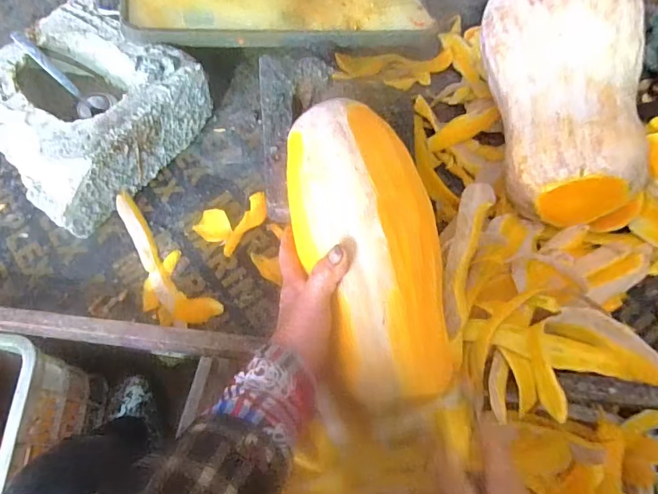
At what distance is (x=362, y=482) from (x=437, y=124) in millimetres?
473

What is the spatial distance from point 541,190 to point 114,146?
479mm

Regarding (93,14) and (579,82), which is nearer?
(579,82)

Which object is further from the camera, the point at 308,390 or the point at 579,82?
the point at 579,82

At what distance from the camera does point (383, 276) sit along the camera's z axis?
39.7cm

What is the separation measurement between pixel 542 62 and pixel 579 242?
8.32 inches

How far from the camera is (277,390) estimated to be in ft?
1.210

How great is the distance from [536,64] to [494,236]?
203 mm

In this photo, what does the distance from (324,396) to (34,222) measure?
1.456 feet

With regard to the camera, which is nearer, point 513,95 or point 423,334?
point 423,334

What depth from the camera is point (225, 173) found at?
61.3cm

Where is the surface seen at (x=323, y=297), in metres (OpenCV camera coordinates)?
(-0.007, 0.044, 0.399)

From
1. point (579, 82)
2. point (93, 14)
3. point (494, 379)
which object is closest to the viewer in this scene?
point (494, 379)

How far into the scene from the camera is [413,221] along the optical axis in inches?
16.73

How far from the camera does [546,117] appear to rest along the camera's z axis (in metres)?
0.525

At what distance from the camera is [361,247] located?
0.404 metres

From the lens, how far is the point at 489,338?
0.466 metres

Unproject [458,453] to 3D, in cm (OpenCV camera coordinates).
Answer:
(9.8, 16.0, 36.7)

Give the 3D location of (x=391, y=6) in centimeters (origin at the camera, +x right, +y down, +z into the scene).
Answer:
(9.1, -36.2, 69.6)

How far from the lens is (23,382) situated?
0.527m

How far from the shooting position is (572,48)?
534 mm

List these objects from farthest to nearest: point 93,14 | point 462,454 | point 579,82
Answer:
point 93,14
point 579,82
point 462,454

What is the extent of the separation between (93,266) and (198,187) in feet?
0.554
